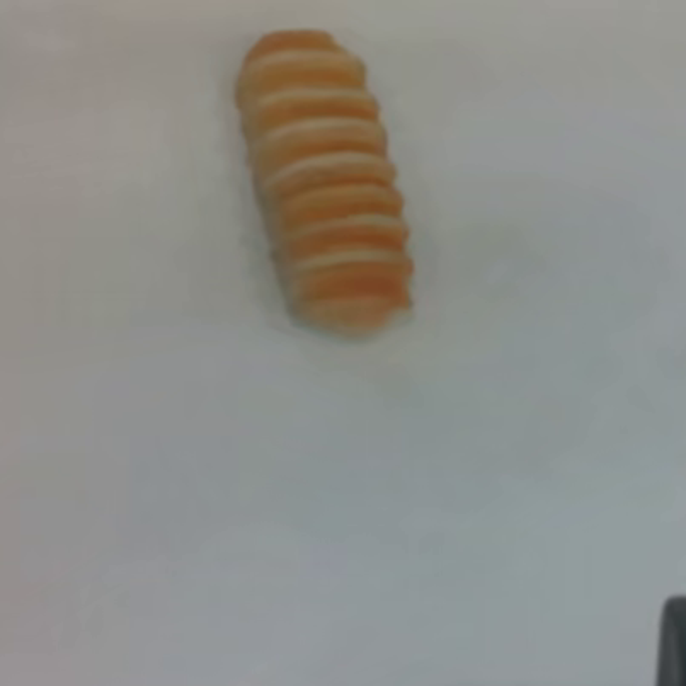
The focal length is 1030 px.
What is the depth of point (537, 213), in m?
0.51
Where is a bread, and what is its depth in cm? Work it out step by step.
Position in the image: (331, 177)
Edge pixels: (257, 200), (393, 164)
Apparent span = √((393 − 257)² + (200 − 164)²) = 141 px
Actual span ≈ 6.4 cm
Depth = focal length × actual span / apparent span = 1030 × 6.4 / 141 = 46.8 cm
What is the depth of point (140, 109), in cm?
49.7
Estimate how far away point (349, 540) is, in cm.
45.1
